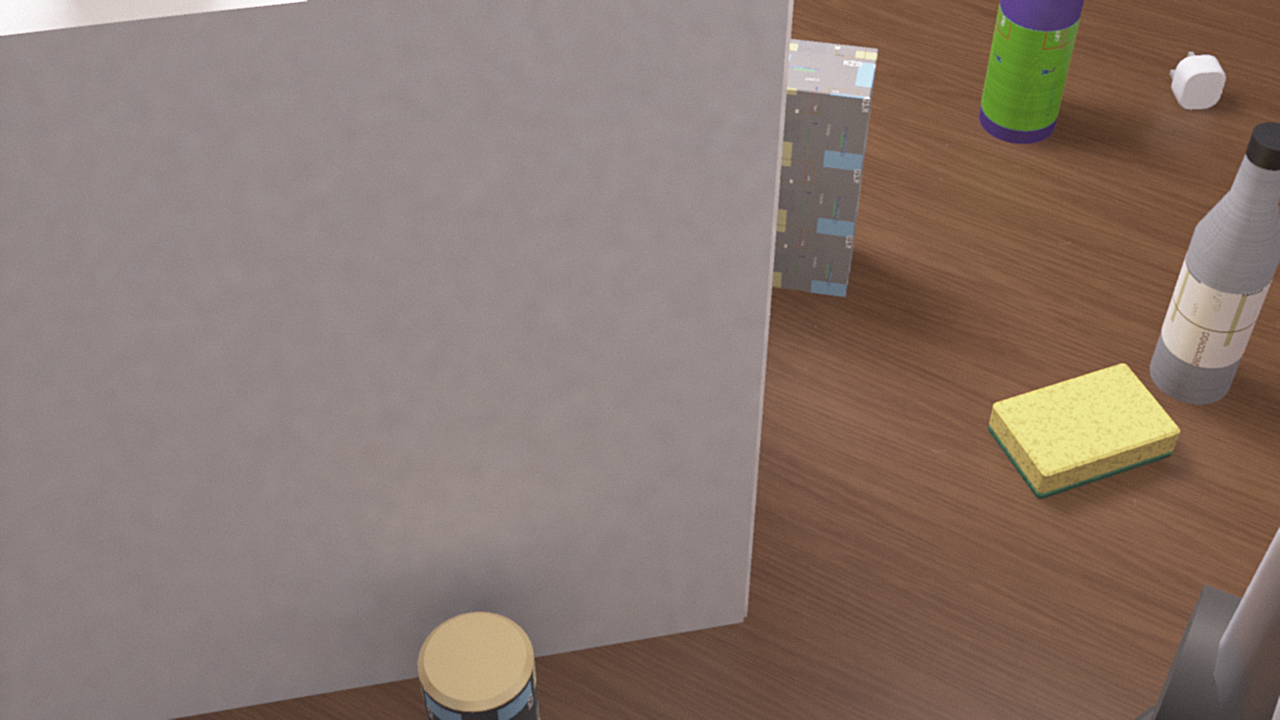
- Need depth of the sponge at [1082, 431] from the camera. Round it.
- 114 cm
- what depth is the bottle at [1223, 280] at
Round it.
- 110 cm
- What distance is the plug at [1198, 82] from the camera at? Round it.
- 142 cm
